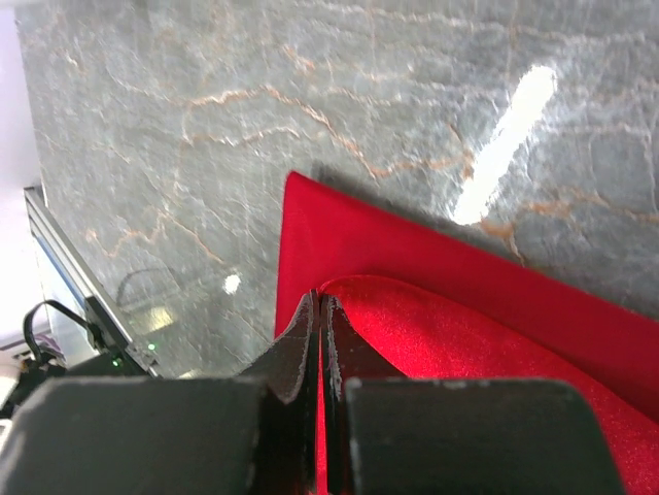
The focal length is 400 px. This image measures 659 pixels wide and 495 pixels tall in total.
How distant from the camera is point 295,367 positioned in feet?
0.275

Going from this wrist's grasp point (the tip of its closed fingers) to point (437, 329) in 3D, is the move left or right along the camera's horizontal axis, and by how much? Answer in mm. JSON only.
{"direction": "right", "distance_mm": 41}

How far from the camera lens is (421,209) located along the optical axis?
145 mm

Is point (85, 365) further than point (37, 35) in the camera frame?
Yes

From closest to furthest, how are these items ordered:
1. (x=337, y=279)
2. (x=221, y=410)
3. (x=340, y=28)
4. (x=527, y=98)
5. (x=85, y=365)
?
(x=221, y=410), (x=527, y=98), (x=340, y=28), (x=337, y=279), (x=85, y=365)

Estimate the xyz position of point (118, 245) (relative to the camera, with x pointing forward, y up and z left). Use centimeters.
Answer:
(36.6, 0.2, 19.1)

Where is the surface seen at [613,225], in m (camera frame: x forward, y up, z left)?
(0.107, 0.006, -0.077)

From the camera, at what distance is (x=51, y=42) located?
0.340 metres

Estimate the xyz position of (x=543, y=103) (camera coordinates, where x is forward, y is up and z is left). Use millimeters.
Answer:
(110, 40, -60)

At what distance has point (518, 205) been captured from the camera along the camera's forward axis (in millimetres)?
122

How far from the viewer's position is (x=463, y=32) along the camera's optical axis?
0.119 metres

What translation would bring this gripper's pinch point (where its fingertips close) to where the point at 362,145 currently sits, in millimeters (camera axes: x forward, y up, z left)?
(6, 60, -15)

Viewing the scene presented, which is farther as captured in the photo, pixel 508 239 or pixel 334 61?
pixel 334 61

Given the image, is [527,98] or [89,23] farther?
[89,23]

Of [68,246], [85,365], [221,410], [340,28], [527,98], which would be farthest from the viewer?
[68,246]

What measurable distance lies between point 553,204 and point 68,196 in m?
0.468

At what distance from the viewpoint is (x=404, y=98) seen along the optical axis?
5.41 inches

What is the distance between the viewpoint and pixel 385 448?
3.1 cm

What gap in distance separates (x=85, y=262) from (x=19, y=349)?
36.6 centimetres

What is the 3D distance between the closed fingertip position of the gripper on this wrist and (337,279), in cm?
2.4

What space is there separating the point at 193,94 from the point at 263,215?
80 mm

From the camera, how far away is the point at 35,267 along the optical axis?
0.638m

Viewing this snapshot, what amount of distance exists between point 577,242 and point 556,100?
4.0 cm

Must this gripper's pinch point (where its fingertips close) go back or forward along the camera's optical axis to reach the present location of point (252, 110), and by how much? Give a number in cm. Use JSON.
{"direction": "forward", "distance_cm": 4.2}

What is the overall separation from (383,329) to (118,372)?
36.0cm

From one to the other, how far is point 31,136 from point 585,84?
62.5 centimetres

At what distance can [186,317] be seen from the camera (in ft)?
1.016
